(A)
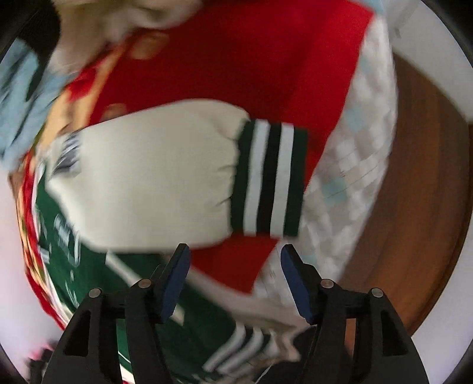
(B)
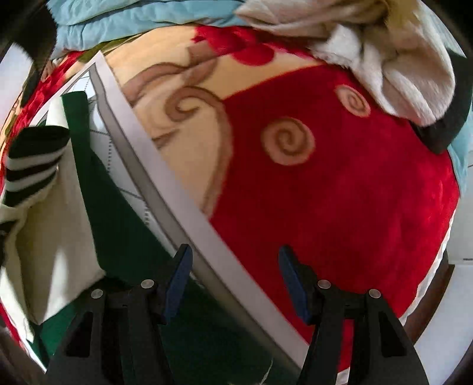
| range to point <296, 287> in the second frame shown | 7.9 centimetres |
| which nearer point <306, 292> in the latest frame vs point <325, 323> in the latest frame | Point <325, 323> in the latest frame |
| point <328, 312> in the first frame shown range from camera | 5.0 centimetres |
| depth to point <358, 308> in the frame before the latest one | 5.3 centimetres |
